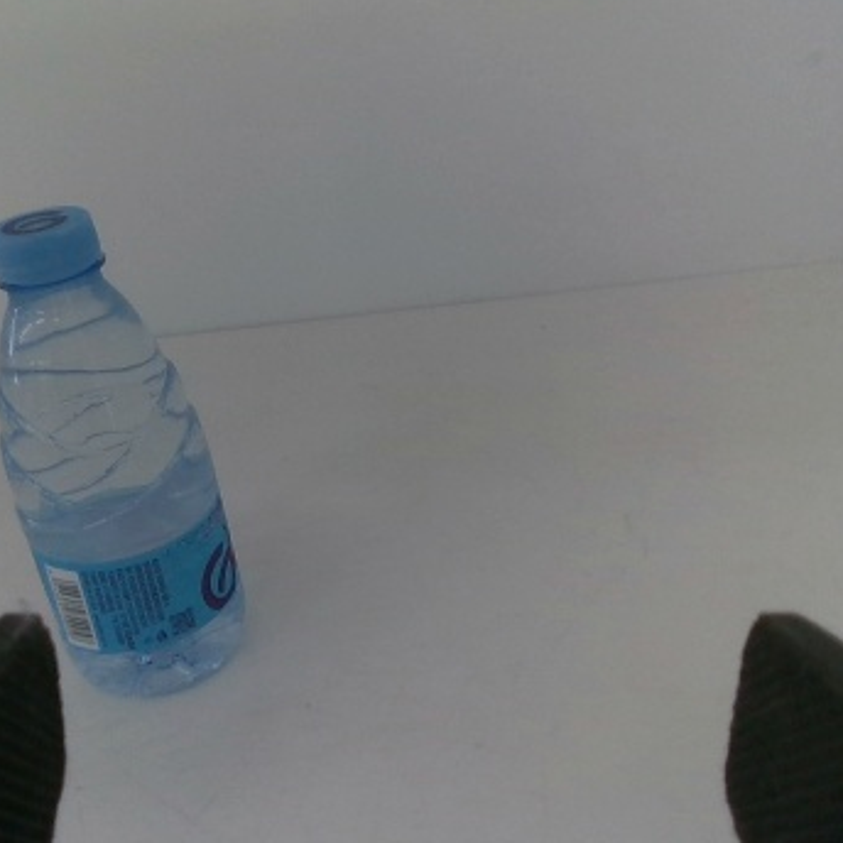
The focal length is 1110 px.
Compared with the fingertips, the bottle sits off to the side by 8 cm to the left.
